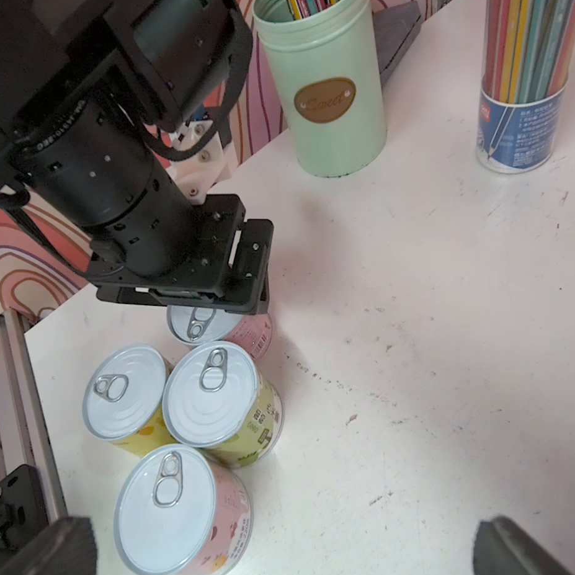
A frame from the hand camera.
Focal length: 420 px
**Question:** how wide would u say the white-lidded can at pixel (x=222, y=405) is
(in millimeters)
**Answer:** 71 mm

